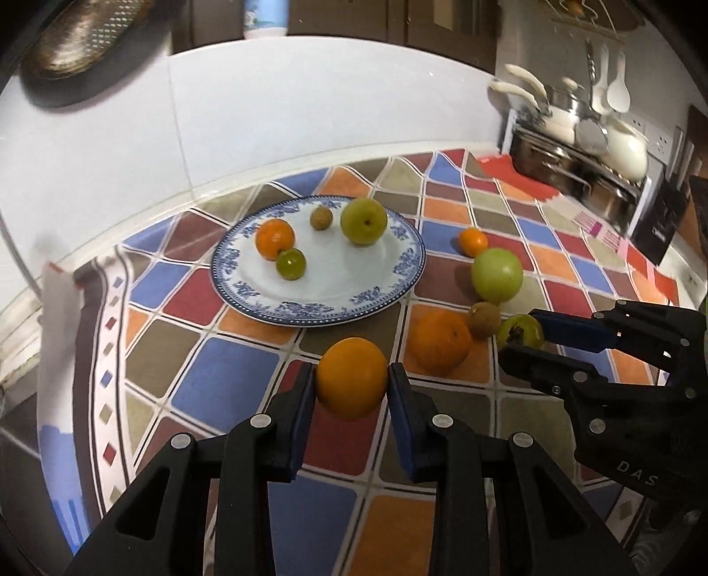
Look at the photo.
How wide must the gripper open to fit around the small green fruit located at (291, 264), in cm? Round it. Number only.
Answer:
3
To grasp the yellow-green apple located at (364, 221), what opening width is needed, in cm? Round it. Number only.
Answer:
5
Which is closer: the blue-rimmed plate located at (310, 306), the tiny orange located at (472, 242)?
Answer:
blue-rimmed plate
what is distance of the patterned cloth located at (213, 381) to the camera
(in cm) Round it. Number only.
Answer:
17
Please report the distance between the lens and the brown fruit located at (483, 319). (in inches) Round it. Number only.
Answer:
7
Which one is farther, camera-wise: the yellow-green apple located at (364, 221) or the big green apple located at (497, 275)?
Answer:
yellow-green apple
